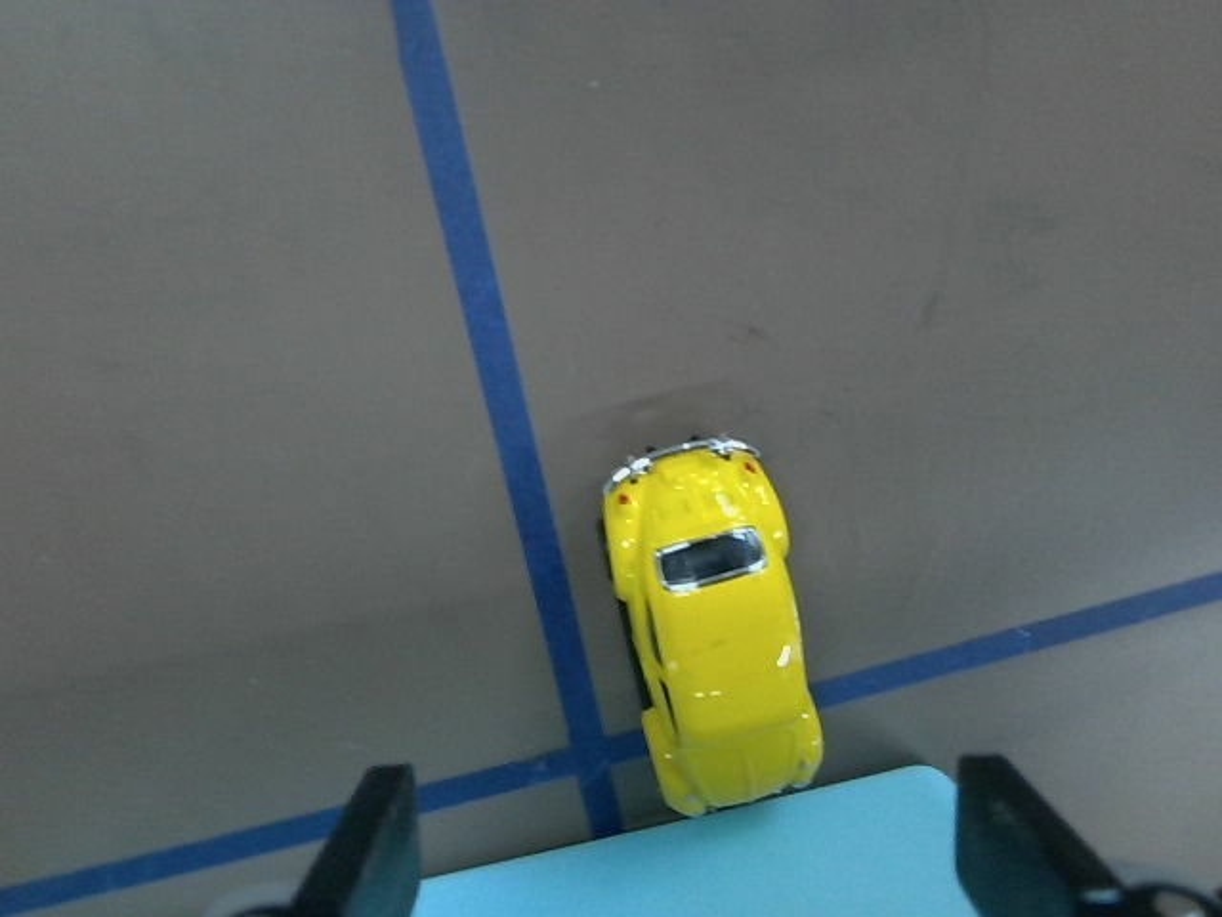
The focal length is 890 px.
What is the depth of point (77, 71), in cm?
19.4
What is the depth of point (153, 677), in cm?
23.8
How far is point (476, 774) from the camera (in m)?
0.261
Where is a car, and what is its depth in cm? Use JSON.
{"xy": [694, 516], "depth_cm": 21.8}
